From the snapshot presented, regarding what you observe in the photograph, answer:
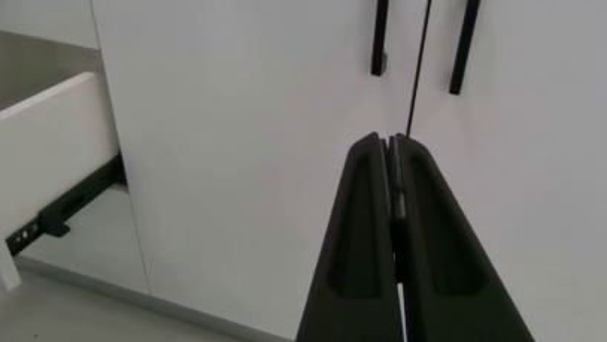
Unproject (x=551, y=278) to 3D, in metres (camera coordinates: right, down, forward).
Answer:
(0.319, 0.140, 0.598)

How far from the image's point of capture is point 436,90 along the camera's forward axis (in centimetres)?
51.4

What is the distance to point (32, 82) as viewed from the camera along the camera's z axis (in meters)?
0.845

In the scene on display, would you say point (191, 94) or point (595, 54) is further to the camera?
point (191, 94)

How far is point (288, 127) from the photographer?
23.79 inches

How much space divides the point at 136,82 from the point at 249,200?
0.216m

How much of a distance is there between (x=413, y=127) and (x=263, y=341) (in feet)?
1.606

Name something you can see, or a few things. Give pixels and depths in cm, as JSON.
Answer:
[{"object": "open drawer", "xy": [29, 154], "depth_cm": 58.0}]

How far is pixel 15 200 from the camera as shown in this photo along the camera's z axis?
573mm

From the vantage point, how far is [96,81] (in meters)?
0.663

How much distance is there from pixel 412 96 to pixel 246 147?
23.3cm

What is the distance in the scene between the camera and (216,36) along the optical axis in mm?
569

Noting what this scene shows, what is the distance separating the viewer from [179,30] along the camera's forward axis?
0.583 m

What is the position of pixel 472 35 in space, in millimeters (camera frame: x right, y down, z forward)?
(162, -131, 452)

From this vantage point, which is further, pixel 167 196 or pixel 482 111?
pixel 167 196

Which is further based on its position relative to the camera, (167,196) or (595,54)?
(167,196)

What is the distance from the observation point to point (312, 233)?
68.3cm

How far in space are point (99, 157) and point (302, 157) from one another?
0.924 ft
